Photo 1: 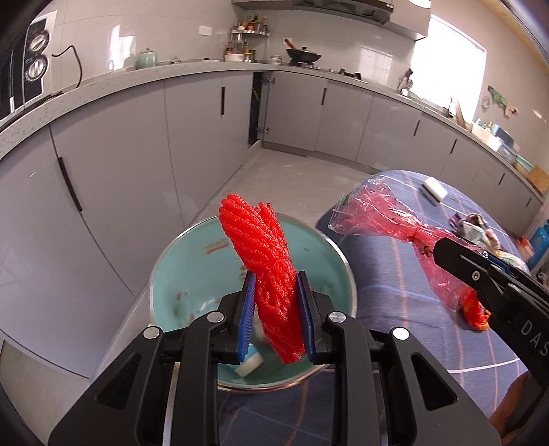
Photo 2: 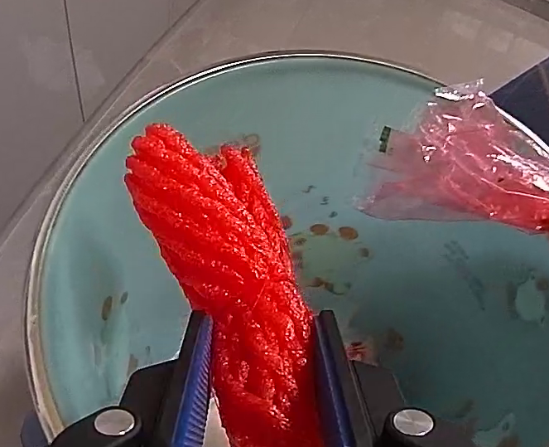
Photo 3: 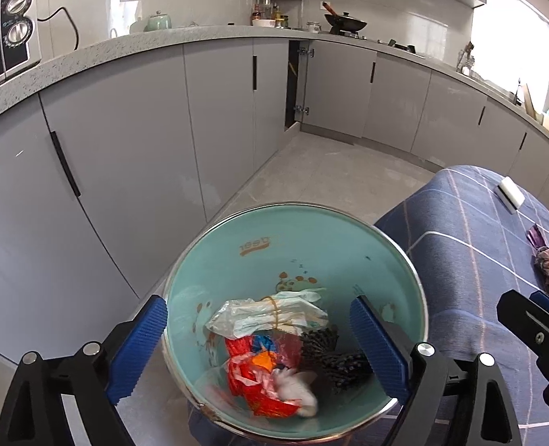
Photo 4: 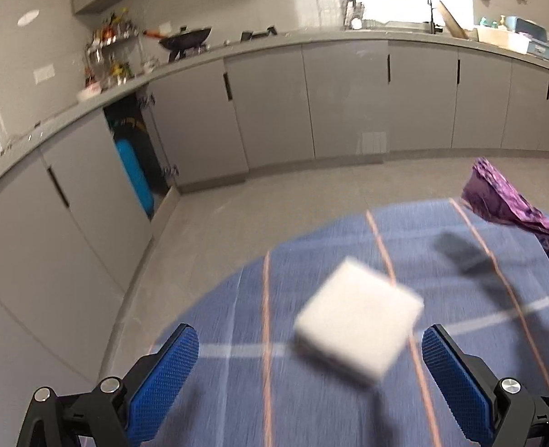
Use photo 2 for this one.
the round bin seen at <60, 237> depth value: 0.16 m.
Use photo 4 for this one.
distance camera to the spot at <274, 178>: 1.62 m.
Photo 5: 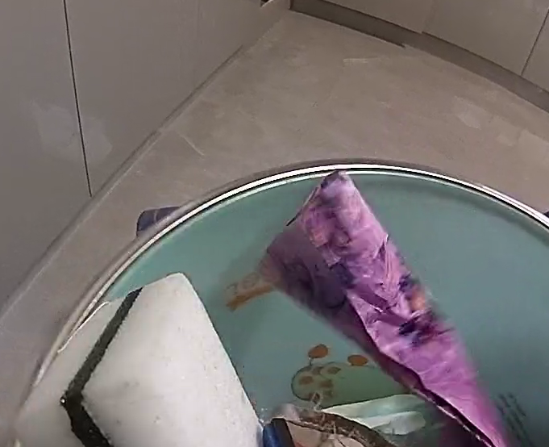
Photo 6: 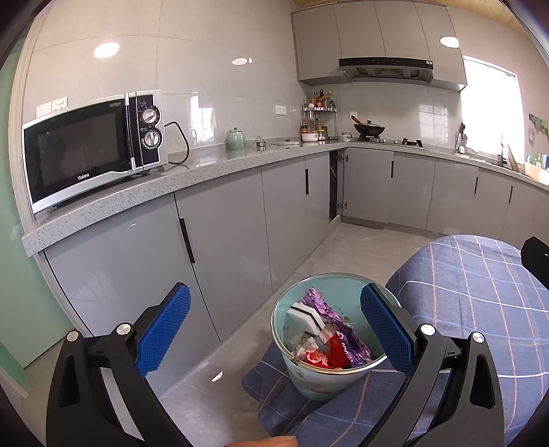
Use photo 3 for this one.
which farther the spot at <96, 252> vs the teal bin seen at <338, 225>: The spot at <96, 252>.
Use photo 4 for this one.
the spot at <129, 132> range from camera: 1.39 m.
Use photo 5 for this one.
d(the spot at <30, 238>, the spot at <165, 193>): 0.33 m.
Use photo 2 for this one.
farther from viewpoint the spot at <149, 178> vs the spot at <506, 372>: The spot at <506, 372>.
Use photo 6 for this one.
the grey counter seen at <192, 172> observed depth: 0.54 m.
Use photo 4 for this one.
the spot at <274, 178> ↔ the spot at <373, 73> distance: 0.81 m.
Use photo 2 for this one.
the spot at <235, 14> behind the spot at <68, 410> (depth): 1.15 m.
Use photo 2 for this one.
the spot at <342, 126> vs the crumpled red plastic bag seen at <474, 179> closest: The crumpled red plastic bag seen at <474, 179>.
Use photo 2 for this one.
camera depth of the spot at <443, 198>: 0.15 m.
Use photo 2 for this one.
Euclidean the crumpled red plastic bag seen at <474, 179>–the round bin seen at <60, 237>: 0.13 m.
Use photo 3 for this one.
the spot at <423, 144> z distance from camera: 1.48 m.
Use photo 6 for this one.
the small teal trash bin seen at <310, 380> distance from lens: 0.26 m.
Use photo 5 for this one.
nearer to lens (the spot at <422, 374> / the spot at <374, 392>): The spot at <422, 374>.
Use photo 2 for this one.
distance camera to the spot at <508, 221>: 0.14 m.
